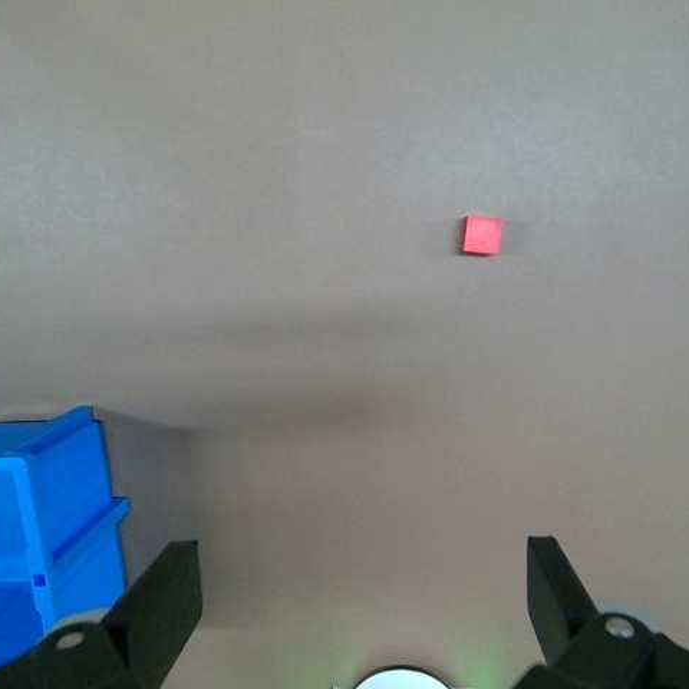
In the photo, does the red cube appear to the left of the hand?
no
Where along the depth axis is the red cube, counting from the camera? Tell me briefly.
Maybe 55.4 cm.
Teleop check: in the wrist view, should I jog up or down to line up with the red cube, and how far? Answer in a sentence.
Offset is 12.7 cm up.
